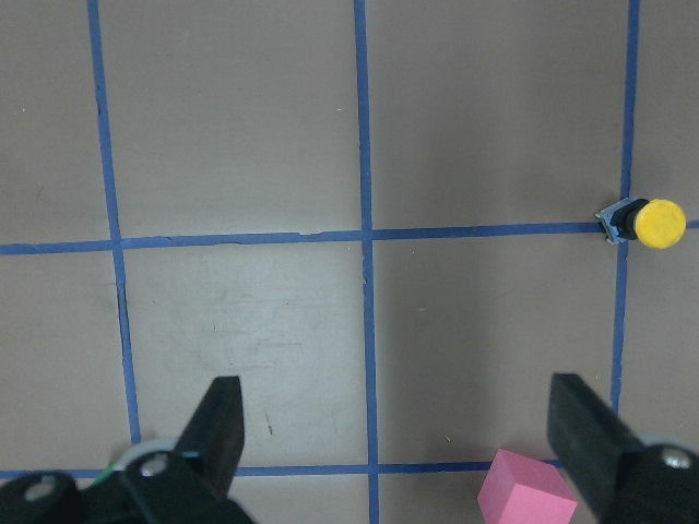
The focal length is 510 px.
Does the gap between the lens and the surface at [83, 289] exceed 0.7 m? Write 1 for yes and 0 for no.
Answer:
0
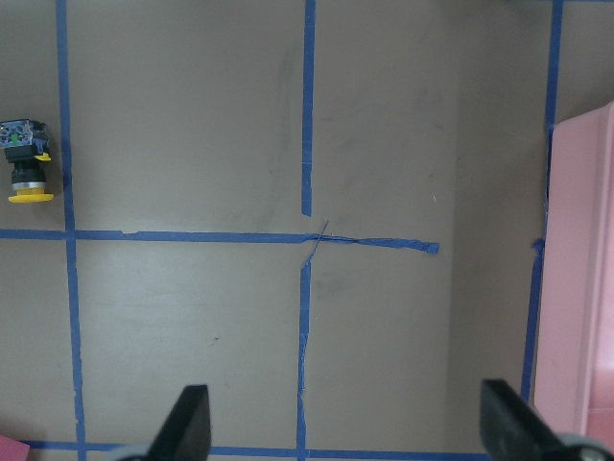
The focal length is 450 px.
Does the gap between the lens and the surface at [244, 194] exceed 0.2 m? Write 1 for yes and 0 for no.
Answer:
1
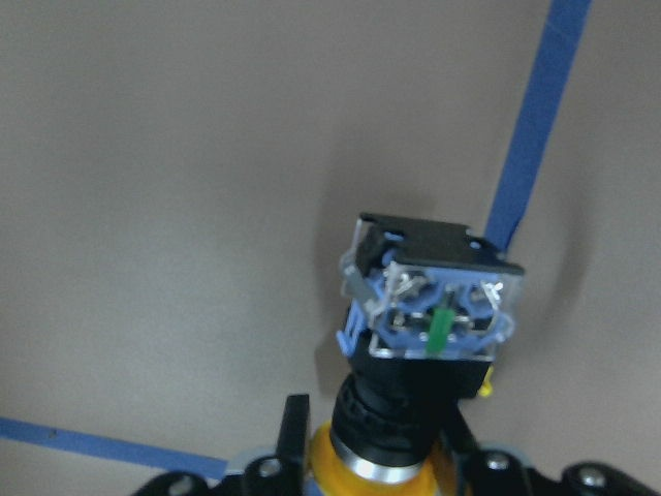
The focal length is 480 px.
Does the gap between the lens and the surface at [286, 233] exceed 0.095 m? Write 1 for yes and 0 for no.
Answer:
1
